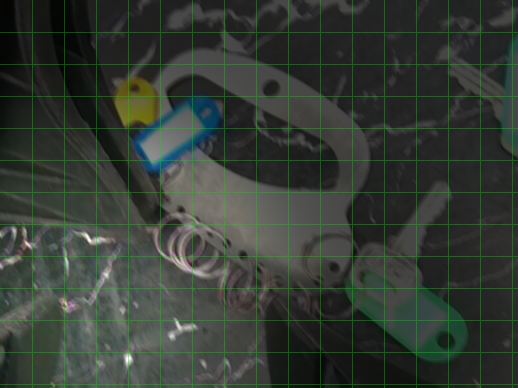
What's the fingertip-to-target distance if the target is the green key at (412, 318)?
10.3 cm.
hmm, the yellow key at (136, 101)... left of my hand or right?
Left.
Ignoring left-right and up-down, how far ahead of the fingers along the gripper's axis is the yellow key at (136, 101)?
14.8 cm.
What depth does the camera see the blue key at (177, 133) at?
25.2 cm.
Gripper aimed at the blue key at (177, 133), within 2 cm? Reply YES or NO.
NO.
